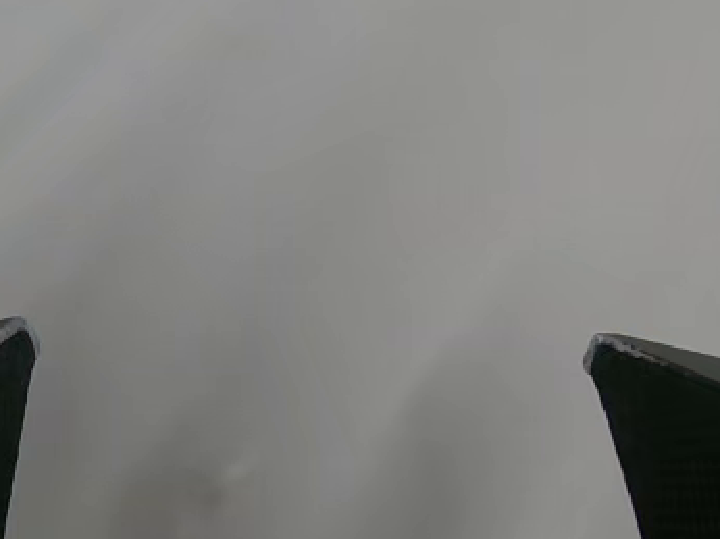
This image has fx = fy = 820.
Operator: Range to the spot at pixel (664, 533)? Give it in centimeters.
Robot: I'd say 8.8 cm.
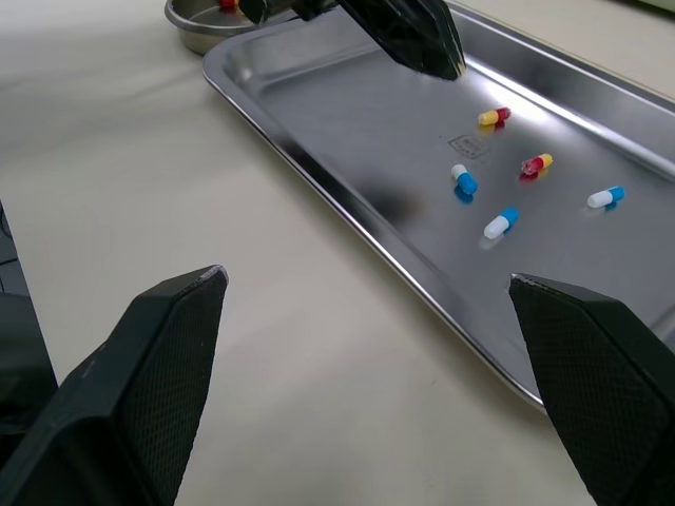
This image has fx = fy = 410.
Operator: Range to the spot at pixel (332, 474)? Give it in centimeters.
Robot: I'd say 12.7 cm.
